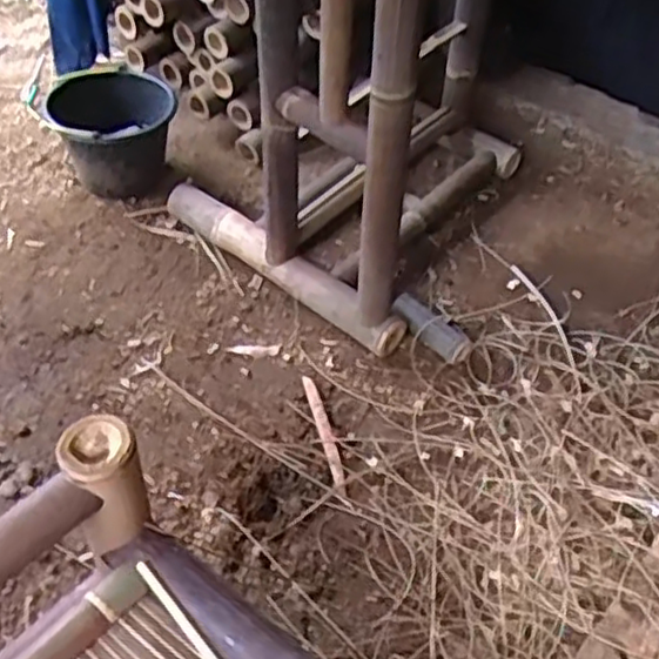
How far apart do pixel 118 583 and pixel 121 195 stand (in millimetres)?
1056

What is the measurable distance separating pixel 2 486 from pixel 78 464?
0.58 metres

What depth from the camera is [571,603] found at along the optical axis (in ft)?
4.04

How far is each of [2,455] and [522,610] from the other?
0.90 metres

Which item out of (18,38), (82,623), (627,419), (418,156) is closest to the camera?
(82,623)

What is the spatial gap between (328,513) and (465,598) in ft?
0.85

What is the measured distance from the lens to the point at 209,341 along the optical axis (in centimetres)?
159.2

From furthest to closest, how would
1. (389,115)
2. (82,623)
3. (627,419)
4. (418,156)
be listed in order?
(418,156) > (627,419) > (389,115) > (82,623)

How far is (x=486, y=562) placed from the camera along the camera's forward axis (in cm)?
129.3

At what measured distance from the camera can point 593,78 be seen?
203.5 cm

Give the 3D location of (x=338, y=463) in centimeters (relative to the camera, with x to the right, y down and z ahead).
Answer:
(1.7, 23.5, 141.6)

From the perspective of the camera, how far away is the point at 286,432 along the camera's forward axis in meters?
1.45

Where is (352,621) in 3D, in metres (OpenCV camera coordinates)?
(0.036, 0.445, 1.227)

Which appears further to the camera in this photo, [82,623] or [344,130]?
[344,130]

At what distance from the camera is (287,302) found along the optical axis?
65.33 inches

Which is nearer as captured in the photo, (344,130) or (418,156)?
(344,130)

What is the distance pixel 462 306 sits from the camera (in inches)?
65.76

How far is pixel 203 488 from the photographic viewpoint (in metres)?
1.37

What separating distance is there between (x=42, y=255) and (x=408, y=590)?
100.9 cm

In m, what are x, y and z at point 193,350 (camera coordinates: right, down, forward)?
(-0.265, 0.041, 1.573)

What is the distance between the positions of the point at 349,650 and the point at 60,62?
163.3 centimetres

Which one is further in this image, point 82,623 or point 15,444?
point 15,444

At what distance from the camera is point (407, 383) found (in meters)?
1.54
